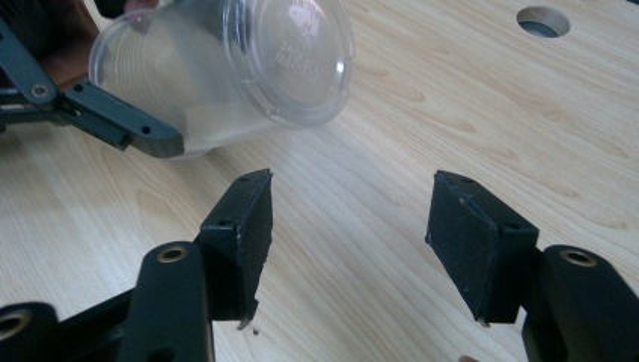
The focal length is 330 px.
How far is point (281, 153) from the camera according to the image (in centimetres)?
26.1

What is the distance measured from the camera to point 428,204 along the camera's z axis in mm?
235

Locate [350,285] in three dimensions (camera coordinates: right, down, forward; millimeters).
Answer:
(20, 67, 210)

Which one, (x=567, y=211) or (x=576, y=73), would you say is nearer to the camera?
(x=567, y=211)

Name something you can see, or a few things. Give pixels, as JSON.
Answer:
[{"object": "cup", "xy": [226, 74]}]

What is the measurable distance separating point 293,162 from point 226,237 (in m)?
0.188

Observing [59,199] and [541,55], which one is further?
[541,55]

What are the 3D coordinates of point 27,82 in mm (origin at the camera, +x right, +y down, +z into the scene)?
(-101, -34, 113)

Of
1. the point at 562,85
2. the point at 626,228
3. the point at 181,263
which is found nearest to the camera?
the point at 181,263

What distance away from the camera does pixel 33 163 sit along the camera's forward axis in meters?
0.264

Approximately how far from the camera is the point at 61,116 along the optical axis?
12.0 centimetres

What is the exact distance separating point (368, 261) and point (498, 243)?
15.2cm

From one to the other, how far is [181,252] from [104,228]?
21.0 centimetres

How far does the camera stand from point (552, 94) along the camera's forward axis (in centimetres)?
28.0

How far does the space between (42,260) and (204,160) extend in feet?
0.418

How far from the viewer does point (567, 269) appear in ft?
0.204

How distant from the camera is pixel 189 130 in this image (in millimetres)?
126

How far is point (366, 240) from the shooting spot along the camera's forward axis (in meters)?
0.224
